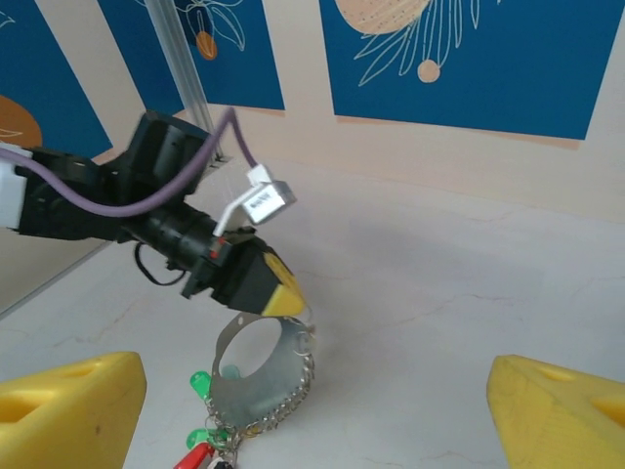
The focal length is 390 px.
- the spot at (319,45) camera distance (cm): 68
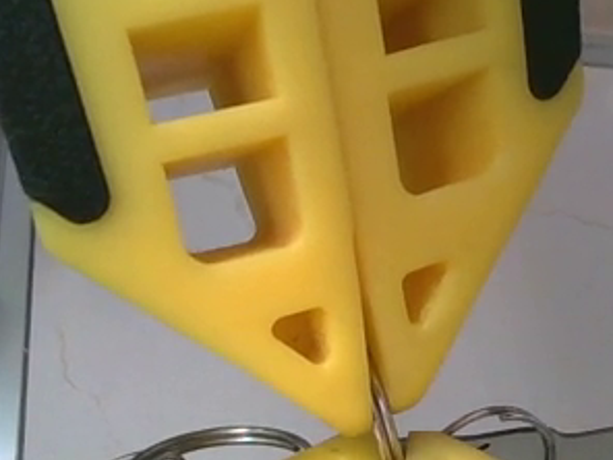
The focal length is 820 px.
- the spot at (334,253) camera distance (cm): 8
